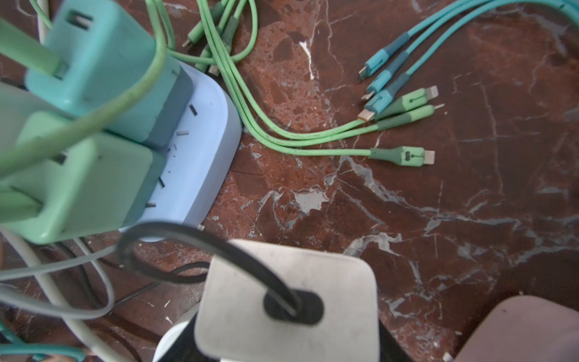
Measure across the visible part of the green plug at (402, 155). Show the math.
True size ~ 3.9 cm
Opposite edges: (370, 153), (434, 158)
Size in pixels = sqrt((434 - 370)**2 + (158 - 153)**2) = 64 px
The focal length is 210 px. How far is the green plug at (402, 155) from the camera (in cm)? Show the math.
Distance from the camera = focal length * true size / size in pixels = 210 * 3.9 / 64 = 12.8 cm
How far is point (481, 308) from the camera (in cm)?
12.1
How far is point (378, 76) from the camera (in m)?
0.13
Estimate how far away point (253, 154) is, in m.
0.14
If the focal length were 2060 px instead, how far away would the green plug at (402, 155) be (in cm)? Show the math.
Distance from the camera = focal length * true size / size in pixels = 2060 * 3.9 / 64 = 125.5 cm
